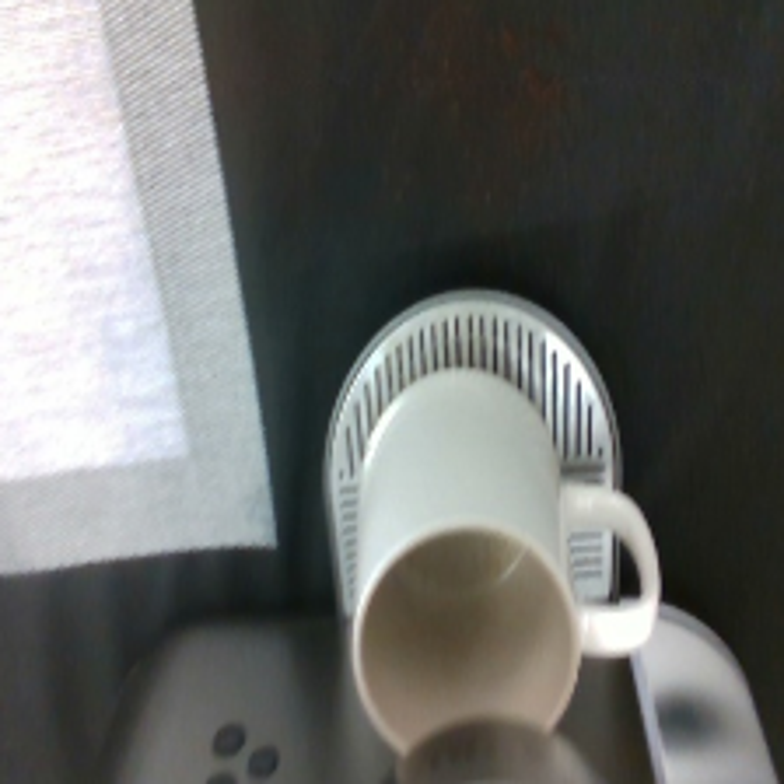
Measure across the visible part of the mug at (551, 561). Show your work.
Real size ~ 13.2 cm
Edge pixels: (358, 561), (656, 561)
Apparent size = 656 - 358 = 298 px
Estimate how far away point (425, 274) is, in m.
0.42
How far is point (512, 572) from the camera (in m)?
0.44
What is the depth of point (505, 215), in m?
0.41
